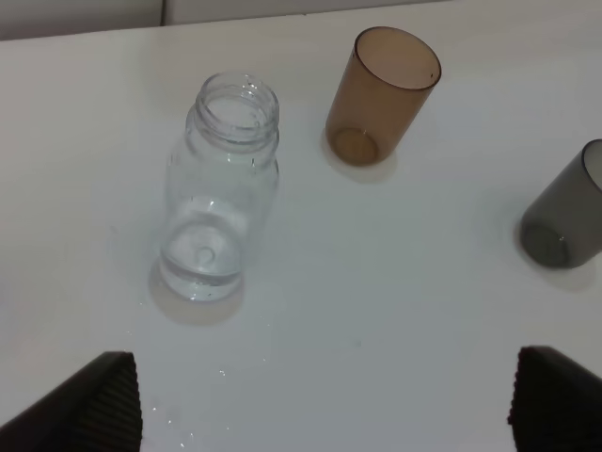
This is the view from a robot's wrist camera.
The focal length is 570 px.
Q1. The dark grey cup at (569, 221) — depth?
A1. about 393 millimeters

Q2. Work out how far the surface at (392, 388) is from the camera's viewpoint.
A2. about 337 millimeters

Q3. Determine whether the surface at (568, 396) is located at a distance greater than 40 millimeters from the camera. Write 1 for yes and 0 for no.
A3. 1

